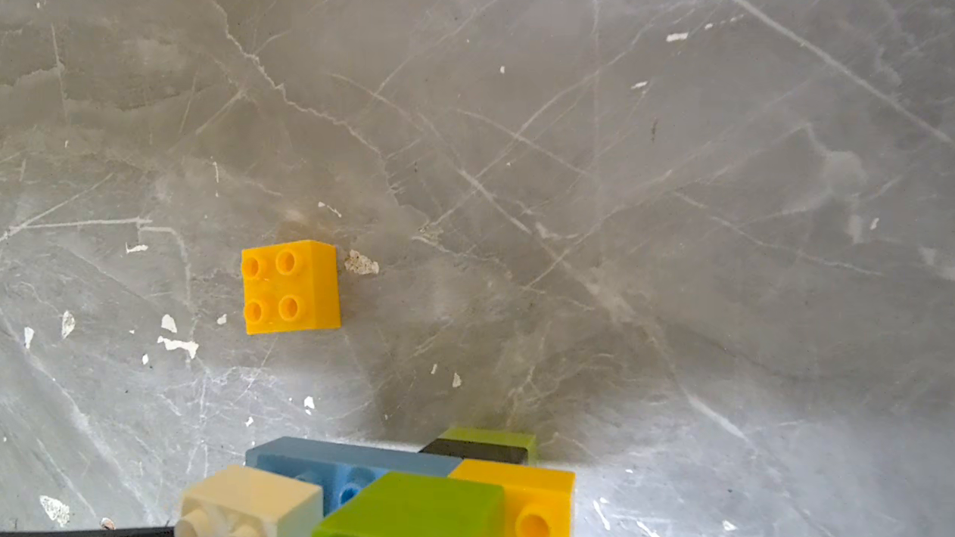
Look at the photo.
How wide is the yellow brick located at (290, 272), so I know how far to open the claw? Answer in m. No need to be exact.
0.03 m
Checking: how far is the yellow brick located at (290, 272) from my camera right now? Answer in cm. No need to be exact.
18 cm
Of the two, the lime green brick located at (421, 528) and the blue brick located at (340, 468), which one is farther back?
The blue brick
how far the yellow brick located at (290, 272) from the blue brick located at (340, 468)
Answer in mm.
73 mm
